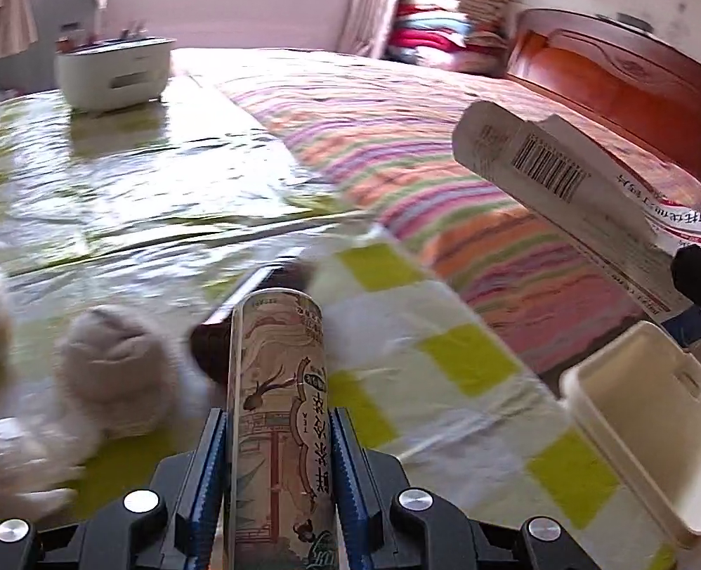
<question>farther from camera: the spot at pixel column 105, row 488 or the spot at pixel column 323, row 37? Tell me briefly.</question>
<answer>The spot at pixel column 323, row 37.</answer>
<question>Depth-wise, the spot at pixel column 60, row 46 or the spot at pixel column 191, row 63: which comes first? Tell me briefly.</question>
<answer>the spot at pixel column 60, row 46</answer>
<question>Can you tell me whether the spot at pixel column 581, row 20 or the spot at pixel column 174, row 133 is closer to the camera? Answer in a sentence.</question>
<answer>The spot at pixel column 174, row 133 is closer.</answer>
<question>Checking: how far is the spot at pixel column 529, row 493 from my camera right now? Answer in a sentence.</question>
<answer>The depth is 20.4 cm.</answer>
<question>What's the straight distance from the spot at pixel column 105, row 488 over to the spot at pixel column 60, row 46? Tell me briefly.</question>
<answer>Looks like 70.8 cm.</answer>
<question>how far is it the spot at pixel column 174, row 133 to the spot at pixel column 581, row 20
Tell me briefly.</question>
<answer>About 246.1 cm.</answer>
